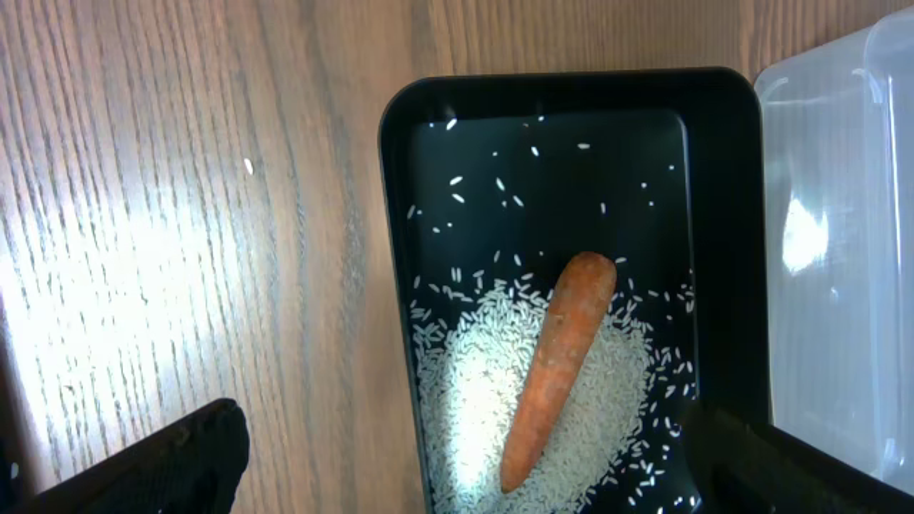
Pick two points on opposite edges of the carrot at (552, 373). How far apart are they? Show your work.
Real span: about 2.1 cm
Edges: (531, 366), (573, 381)
Span in the image = sqrt((573 - 531)^2 + (381 - 366)^2) = 45 px
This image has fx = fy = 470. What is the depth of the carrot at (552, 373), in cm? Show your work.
Depth = focal length * real span / span in the image = 470 * 2.1 / 45 = 21.9 cm
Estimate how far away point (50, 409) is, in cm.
19.9
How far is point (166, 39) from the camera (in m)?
0.198
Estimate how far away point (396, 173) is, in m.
0.219
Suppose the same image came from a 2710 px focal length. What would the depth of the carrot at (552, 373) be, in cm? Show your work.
Depth = focal length * real span / span in the image = 2710 * 2.1 / 45 = 126.5 cm
